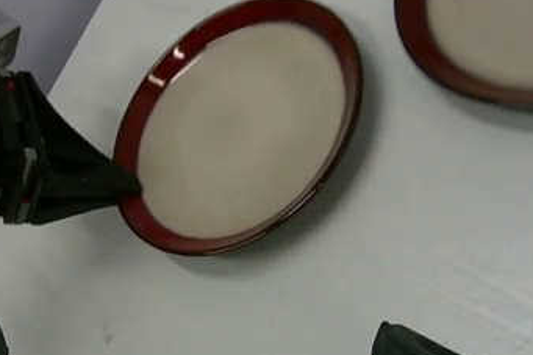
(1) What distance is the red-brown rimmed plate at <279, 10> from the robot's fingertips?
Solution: Estimated at 14.2 inches.
